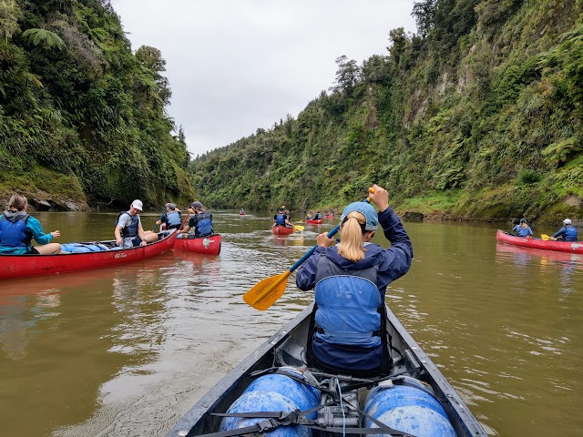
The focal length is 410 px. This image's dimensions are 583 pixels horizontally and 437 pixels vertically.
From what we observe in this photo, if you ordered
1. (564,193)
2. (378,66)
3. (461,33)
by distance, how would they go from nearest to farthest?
(564,193)
(461,33)
(378,66)

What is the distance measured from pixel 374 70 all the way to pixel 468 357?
5473 centimetres

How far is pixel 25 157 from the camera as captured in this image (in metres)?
21.0

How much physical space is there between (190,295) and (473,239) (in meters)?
13.2

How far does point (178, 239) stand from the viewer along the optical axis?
12133mm

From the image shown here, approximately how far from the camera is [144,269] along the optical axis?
938 centimetres

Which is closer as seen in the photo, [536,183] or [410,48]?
[536,183]

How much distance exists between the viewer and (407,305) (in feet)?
22.0

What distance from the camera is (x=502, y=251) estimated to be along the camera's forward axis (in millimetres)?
13406

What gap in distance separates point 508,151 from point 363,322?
28954 mm

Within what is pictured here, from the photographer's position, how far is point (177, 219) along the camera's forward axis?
13102mm

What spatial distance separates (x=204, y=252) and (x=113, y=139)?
1988 centimetres

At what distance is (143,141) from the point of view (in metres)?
32.5

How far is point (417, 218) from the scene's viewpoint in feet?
110

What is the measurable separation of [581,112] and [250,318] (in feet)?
78.4

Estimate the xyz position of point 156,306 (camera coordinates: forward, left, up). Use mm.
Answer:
(6332, 2068, -1344)

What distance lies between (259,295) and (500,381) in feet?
8.52

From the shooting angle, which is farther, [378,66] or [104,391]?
[378,66]

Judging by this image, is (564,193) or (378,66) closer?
(564,193)

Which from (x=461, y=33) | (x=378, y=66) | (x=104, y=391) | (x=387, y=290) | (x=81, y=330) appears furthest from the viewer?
(x=378, y=66)

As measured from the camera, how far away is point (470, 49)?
130ft

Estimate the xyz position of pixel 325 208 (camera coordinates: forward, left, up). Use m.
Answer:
(50.19, -4.14, 1.16)

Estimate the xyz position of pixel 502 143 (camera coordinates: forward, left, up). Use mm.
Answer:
(28609, -14565, 5190)
